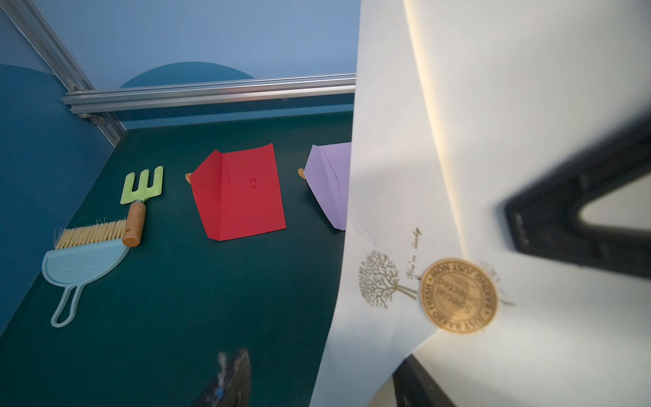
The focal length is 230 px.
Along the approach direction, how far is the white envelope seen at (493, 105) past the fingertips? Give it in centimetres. Approximately 1.4 cm.
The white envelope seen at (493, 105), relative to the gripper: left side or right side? I'm going with right.
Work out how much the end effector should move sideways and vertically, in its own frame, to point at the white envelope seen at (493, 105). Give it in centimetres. It's 5.2 cm right and 8.6 cm up in the gripper's frame.
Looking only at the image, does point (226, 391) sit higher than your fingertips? No.
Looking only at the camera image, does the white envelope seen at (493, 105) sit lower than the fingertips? No.
